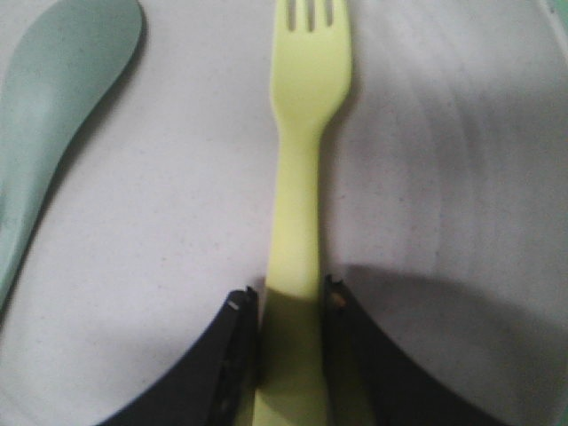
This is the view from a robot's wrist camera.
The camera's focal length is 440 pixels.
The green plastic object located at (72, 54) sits 5 inches from the camera.
